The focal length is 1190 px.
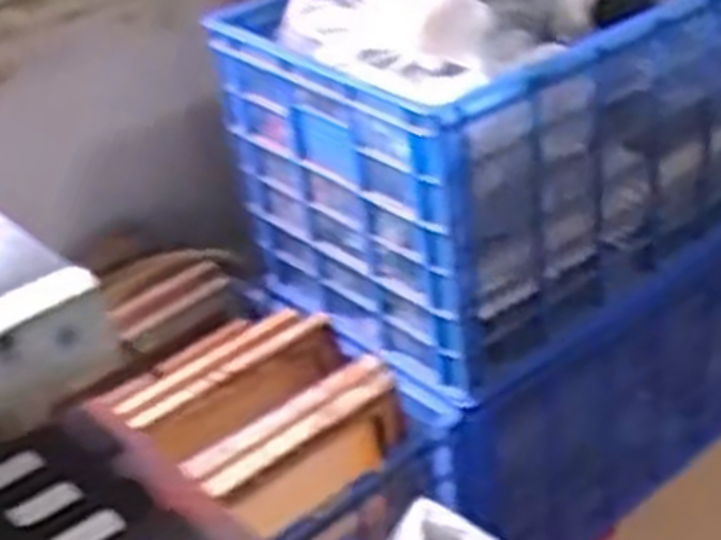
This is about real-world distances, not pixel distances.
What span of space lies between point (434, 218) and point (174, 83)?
27.37 inches

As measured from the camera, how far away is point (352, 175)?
1453 mm

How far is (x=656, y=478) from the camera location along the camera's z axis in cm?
184.6

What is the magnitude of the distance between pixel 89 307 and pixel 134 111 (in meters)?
1.064

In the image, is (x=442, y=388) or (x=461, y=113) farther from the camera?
(x=442, y=388)

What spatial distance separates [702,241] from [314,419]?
65.6 cm

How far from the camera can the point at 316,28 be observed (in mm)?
1497

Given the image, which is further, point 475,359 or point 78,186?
point 78,186

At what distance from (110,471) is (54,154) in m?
1.016

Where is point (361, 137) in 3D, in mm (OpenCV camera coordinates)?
(2, -152, 1382)

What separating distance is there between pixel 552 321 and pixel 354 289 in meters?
0.268

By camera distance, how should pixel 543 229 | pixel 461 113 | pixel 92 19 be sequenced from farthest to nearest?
pixel 92 19
pixel 543 229
pixel 461 113

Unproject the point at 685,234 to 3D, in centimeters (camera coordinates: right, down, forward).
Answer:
(45.5, -5.0, 163.8)

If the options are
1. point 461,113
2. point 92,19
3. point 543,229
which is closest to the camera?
point 461,113

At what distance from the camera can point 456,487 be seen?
60.03 inches

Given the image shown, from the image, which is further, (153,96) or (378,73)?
(153,96)

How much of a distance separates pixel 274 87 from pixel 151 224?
0.570 meters

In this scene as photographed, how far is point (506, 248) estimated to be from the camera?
1420 millimetres

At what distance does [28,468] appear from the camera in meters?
0.857

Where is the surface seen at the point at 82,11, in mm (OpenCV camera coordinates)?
(-372, -350, 1675)

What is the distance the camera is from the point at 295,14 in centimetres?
151.1

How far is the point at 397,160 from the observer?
4.409 ft

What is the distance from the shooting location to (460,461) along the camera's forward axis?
1.505m
